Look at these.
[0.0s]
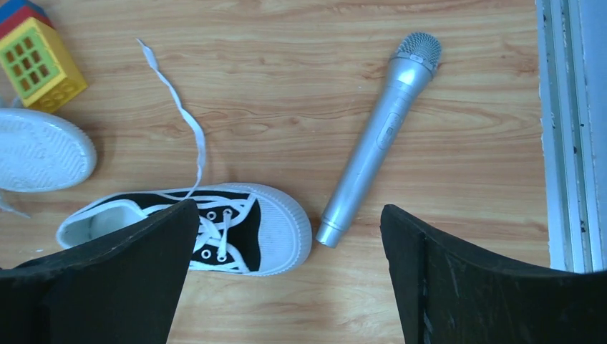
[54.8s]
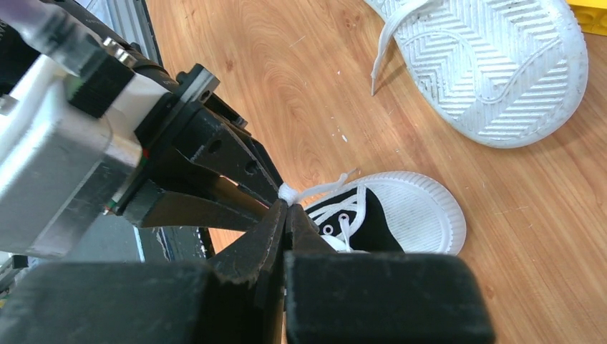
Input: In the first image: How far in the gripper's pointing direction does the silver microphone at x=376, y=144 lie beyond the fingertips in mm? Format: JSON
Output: {"result_mm": 136}
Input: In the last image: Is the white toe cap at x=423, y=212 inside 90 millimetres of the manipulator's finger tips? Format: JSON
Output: {"result": false}
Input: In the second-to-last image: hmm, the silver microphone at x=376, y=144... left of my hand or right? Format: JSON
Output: {"result": "right"}
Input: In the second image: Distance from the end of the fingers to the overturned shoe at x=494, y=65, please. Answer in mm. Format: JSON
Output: {"result_mm": 166}
